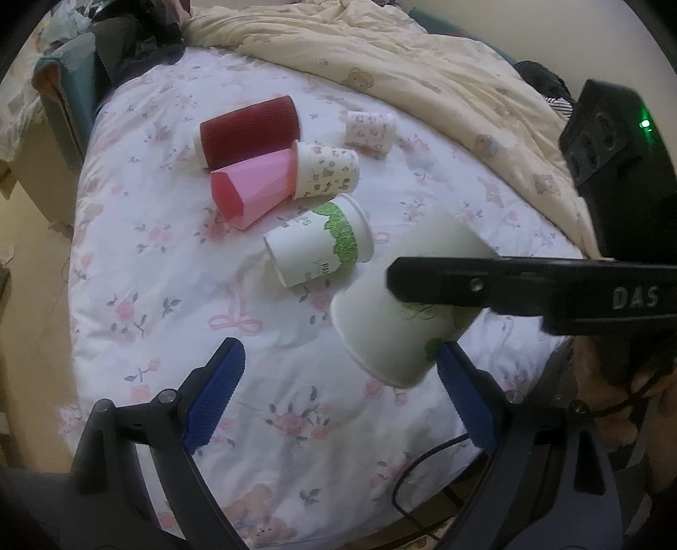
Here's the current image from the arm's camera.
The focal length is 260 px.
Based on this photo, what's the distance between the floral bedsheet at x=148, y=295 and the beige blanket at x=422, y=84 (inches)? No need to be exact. About 23 in.
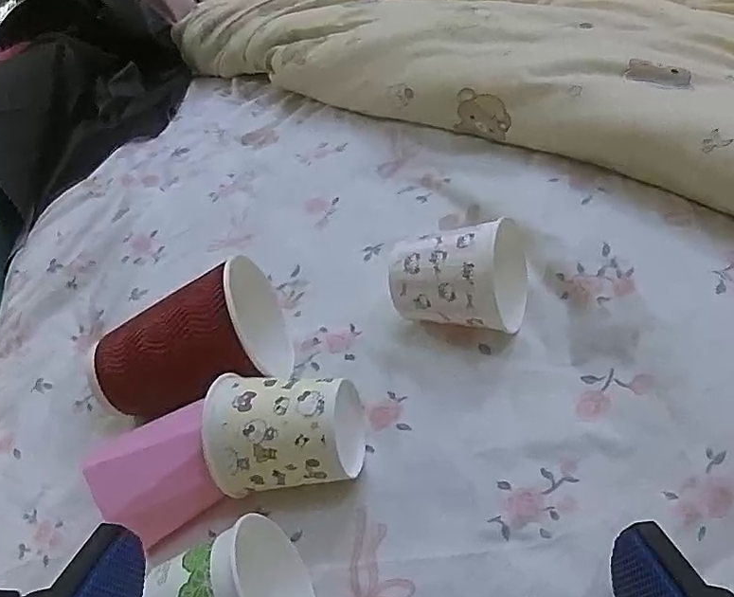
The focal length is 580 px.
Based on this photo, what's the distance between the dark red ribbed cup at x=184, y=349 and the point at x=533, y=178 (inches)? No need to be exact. About 11 in.
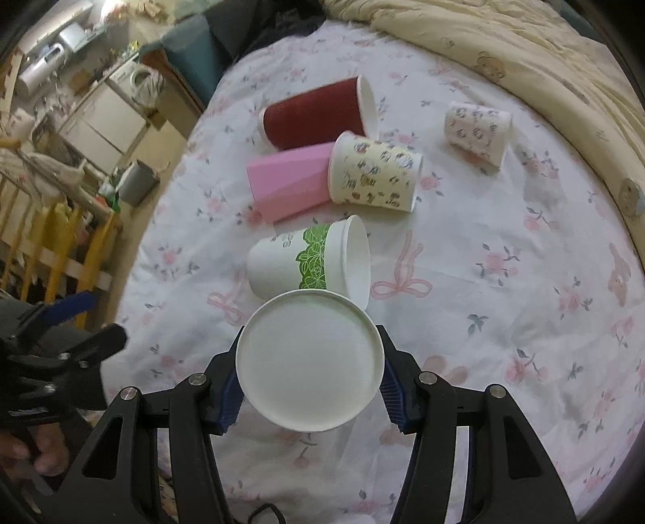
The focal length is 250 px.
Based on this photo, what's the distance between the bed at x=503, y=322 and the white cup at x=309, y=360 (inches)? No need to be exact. About 7 in.
